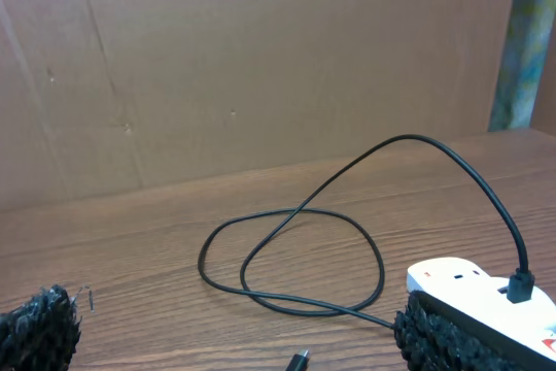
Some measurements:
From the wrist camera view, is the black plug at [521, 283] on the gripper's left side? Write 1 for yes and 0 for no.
0
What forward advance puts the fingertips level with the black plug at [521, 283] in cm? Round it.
5
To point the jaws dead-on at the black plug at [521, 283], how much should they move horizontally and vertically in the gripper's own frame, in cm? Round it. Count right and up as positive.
12, -3
